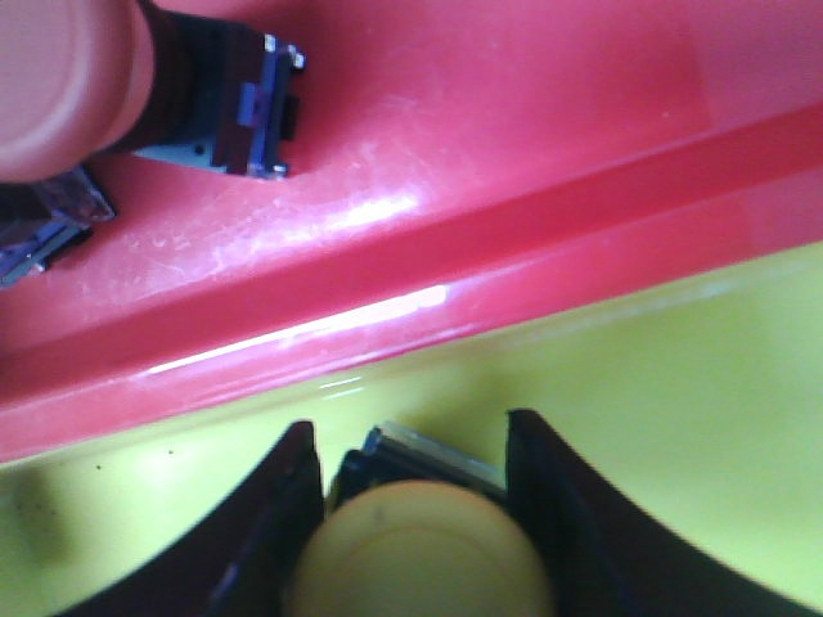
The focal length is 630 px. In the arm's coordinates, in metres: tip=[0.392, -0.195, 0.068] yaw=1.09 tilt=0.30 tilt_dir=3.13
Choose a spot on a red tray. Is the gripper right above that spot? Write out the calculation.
Red tray: pixel (507, 161)
Spot straight below the gripper: (423, 467)
Error right in the picture ≈ 0.015 m
Error up in the picture ≈ 0.060 m
Picture right, in the arm's axes = (cos(yaw), sin(yaw)) = (cos(1.09), sin(1.09)) = (0.462, 0.887)
Picture up, in the arm's axes = (-sin(yaw), cos(yaw)) = (-0.887, 0.462)
Move = error right × picture right + error up × picture up = 0.015 × (0.462, 0.887) + 0.060 × (-0.887, 0.462) = (-0.046, 0.041) m
Target = tip + move = (0.392, -0.195) + (-0.046, 0.041) = (0.346, -0.154) m
Distance to move = √((-0.046)² + 0.041²) = 0.062 m
Lined up (within 0.02 m)? 0.062 ≥ 0.02, so no
